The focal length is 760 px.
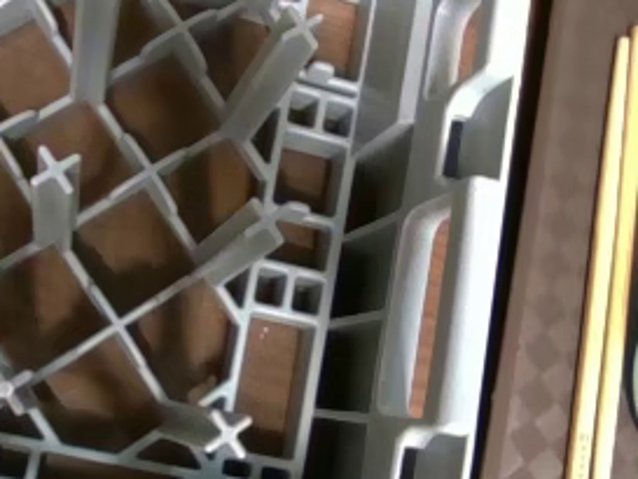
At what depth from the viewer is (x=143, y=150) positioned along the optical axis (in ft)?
0.900

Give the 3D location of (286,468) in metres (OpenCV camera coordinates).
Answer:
(-0.011, 0.079, 0.258)

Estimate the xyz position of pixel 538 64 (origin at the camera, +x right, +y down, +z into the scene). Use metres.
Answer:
(0.088, -0.071, 0.336)

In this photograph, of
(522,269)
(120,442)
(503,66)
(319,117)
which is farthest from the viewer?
(522,269)

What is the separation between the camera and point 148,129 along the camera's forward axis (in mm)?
276

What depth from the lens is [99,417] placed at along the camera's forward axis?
24.9 centimetres

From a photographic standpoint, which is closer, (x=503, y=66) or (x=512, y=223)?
(x=503, y=66)

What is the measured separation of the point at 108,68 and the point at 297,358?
120 millimetres

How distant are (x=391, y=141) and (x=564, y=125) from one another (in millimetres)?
99

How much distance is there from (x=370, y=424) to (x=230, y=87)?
0.140m

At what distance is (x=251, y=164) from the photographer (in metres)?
0.281

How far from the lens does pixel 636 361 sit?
32.1cm

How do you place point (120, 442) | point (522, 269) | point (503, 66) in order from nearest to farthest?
1. point (503, 66)
2. point (120, 442)
3. point (522, 269)

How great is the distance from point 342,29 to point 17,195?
14.3 centimetres

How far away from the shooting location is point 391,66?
10.92 inches

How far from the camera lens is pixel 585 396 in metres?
0.309

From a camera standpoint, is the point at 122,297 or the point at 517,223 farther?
the point at 517,223

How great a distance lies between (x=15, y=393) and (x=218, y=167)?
4.29 inches

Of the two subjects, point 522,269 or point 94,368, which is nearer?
point 94,368

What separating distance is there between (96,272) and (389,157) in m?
0.109

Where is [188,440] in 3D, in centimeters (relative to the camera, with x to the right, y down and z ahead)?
(-4.3, 6.6, 24.2)

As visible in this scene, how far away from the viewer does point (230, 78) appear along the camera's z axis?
291mm

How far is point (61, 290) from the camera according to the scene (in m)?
0.253
